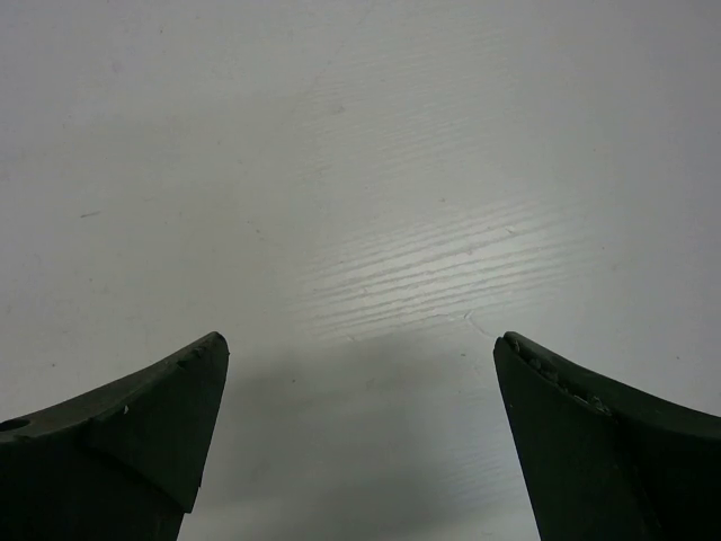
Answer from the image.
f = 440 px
<question>Tell me if pixel (510, 126) is beyond 10cm from the camera. Write 1 for yes and 0 for no.</question>
<answer>1</answer>
<question>Let me know the depth of pixel (365, 391). (Unit: cm)</question>
<answer>about 22.6cm</answer>
<question>What distance separates pixel (588, 20) from the camera (cm)?</question>
<answer>about 24.4cm</answer>
